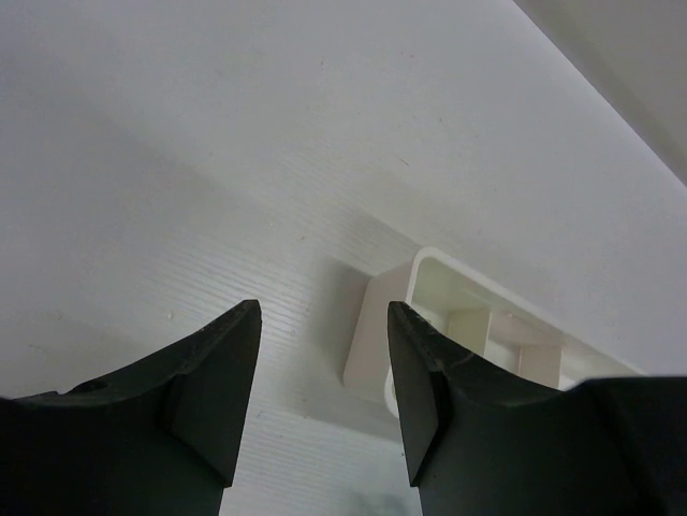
depth reading for the spot at 374,413: 28.0 centimetres.
the spot at 62,178 depth estimate: 20.8 centimetres.
farther item, the spot at 180,23 vs the spot at 120,203: The spot at 180,23.
the spot at 542,157 depth: 43.9 centimetres.
the spot at 347,450 depth: 26.5 centimetres.
camera depth of the spot at 78,277: 20.5 centimetres.
3D dist the spot at 347,450 to the spot at 374,413: 3.0 centimetres.
